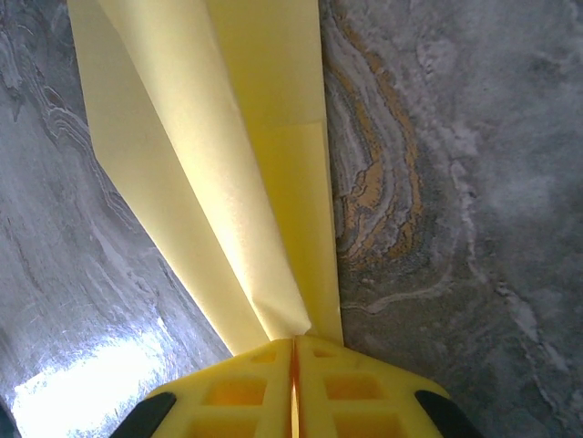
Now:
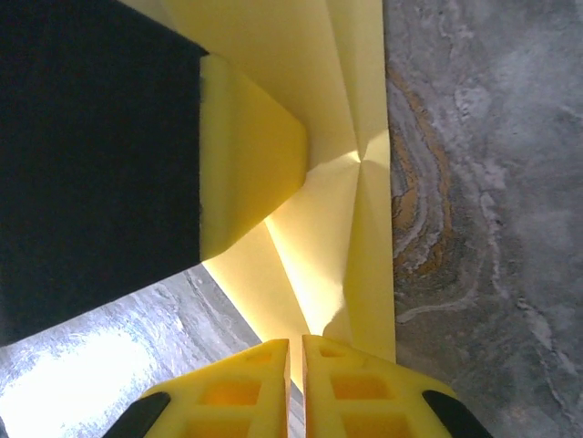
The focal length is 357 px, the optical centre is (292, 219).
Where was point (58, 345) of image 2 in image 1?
[55, 341]
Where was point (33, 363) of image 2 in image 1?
[35, 360]
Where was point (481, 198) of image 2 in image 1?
[451, 168]
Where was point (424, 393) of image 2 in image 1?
on the gripper
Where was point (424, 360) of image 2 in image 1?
[399, 355]
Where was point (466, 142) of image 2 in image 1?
[432, 104]
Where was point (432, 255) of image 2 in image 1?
[401, 236]
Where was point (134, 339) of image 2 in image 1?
[119, 335]
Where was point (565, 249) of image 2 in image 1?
[548, 223]
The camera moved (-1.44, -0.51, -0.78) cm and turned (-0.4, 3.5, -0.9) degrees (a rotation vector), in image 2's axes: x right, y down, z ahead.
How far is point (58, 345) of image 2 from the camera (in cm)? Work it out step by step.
In image 1: (55, 341)
Lens distortion: small
With the camera's turn undone = (55, 341) rotated by (0.4, -3.5, 0.9) degrees = (21, 339)
Shift in x = 21 - 58 = -37 px
Pixels from centre = 21 - 292 = -271 px
Depth = (focal length * move right - pixels from centre * move ahead) / shift = (357 * (-1.44) - (-271) * (-0.78)) / (-37) = (-514.08 - 211.38) / (-37) = -725.46 / (-37) = 19.6 cm
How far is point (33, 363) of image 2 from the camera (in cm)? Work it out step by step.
In image 1: (35, 360)
Lens distortion: small
With the camera's turn undone = (35, 360) rotated by (0.4, -3.5, 0.9) degrees = (-1, 359)
Shift in x = -1 - 33 = -34 px
Pixels from centre = -1 - 292 = -293 px
Depth = (focal length * move right - pixels from centre * move ahead) / shift = (357 * (-1.44) - (-293) * (-0.78)) / (-34) = (-514.08 - 228.54) / (-34) = -742.62 / (-34) = 21.8 cm
